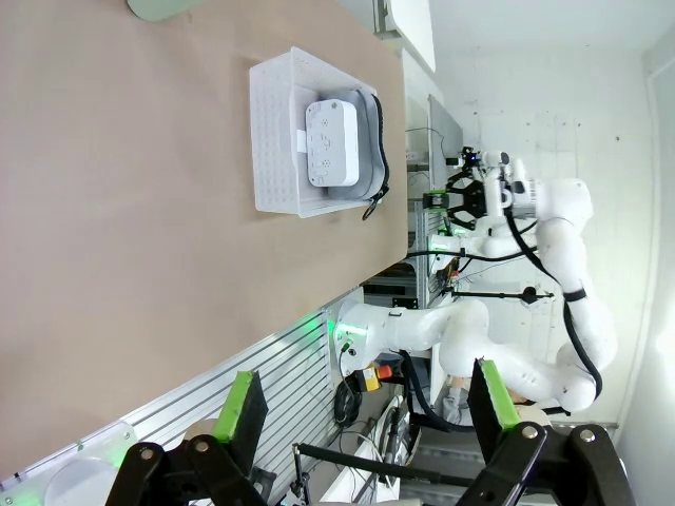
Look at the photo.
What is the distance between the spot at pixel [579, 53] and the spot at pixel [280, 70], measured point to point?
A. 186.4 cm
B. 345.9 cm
B
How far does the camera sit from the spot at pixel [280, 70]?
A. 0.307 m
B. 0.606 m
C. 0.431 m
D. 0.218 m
C
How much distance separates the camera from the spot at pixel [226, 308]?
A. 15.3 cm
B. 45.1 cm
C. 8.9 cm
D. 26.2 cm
B
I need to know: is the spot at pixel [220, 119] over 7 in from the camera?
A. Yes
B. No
A
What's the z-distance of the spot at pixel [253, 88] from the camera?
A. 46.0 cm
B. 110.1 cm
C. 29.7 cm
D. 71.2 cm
A
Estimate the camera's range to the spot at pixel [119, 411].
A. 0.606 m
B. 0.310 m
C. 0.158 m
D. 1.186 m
B
